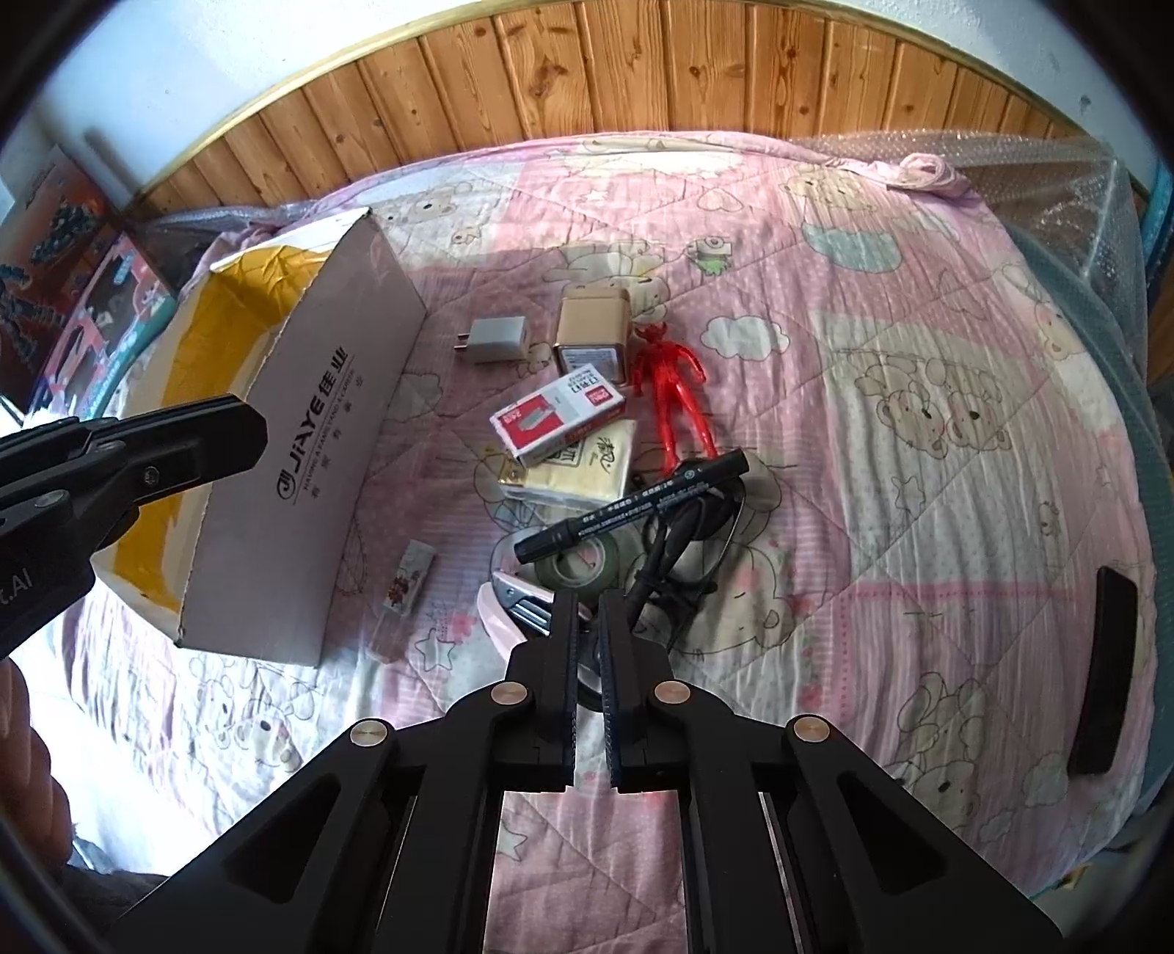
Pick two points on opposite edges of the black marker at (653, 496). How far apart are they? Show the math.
True size: about 13.7 cm
Edge pixels: (517, 558), (744, 456)
Size in pixels = sqrt((744 - 517)^2 + (558 - 456)^2) = 249 px
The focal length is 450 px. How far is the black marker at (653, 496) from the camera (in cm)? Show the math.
Depth = focal length * true size / size in pixels = 450 * 13.7 / 249 = 24.8 cm
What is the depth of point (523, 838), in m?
0.196
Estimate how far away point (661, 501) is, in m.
0.236
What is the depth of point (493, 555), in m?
0.267
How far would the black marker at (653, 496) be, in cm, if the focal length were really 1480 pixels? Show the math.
Depth = focal length * true size / size in pixels = 1480 * 13.7 / 249 = 81.4 cm
